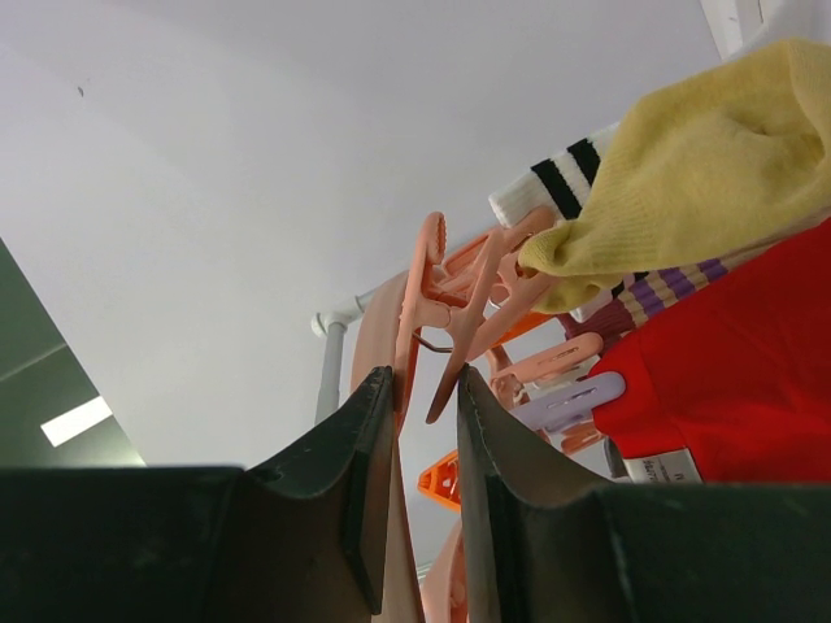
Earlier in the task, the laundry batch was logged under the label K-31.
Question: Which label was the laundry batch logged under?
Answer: K-31

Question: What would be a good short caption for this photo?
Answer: Gripper at a clothespin among hanging laundry

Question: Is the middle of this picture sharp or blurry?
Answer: Fairly sharp

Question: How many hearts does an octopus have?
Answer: An octopus has three hearts.

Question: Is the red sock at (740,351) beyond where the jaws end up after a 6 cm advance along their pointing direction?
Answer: Yes

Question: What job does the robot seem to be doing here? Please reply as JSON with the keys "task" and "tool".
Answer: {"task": "handling a clothespin to hang up or take down laundry", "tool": "two-fingered gripper"}

